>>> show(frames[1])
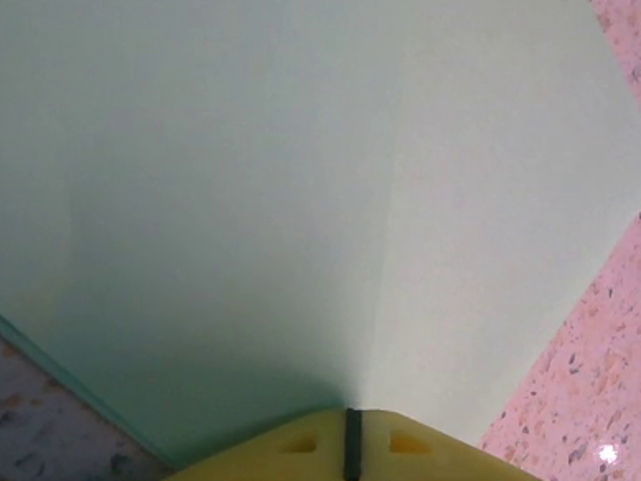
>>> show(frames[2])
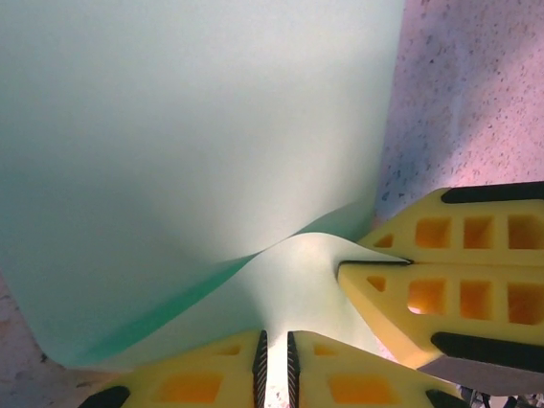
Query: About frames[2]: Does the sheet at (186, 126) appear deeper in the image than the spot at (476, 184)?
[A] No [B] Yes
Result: A
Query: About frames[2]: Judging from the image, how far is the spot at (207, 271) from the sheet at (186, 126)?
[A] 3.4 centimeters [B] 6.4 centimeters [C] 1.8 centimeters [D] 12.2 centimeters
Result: A
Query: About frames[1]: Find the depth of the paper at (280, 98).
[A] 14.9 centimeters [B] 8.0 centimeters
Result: B
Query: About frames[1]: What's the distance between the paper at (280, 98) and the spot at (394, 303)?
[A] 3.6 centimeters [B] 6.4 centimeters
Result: A
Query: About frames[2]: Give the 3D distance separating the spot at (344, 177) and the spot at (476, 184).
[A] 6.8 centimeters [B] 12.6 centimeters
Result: B
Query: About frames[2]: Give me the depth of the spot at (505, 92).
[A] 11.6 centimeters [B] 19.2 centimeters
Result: B
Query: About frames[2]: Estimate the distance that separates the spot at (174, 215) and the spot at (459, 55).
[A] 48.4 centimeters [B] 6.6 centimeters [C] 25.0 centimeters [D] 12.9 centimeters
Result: D
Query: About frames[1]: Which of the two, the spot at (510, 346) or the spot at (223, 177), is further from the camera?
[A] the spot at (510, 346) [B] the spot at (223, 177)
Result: A
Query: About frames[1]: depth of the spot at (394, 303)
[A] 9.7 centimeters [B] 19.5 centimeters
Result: A
